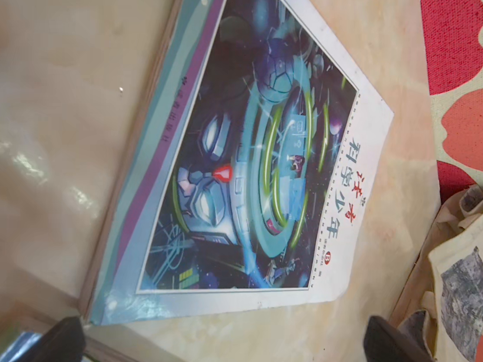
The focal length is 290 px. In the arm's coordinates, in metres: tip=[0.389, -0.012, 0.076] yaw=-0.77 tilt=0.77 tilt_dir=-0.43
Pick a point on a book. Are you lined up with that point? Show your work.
Book: pixel (236, 211)
Spot straight below the gripper: (141, 256)
Gap right in the image ≈ 0.062 m
Gap up in the image ≈ 0.005 m
Image right, in the arm's axes = (cos(yaw), sin(yaw)) = (cos(-0.77), sin(-0.77)) = (0.718, -0.696)
Image up, in the arm's axes = (-sin(yaw), cos(yaw)) = (0.696, 0.718)
Move = gap right * image right + gap up * image up = 0.062 * (0.718, -0.696) + 0.005 * (0.696, 0.718) = (0.048, -0.040) m
Goal = tip + move = (0.389, -0.012) + (0.048, -0.040) = (0.437, -0.052) m
Distance to move = sqrt(0.048^2 + (-0.040)^2) = 0.062 m
Lined up (within 0.02 m)? 0.062 >= 0.02, so no
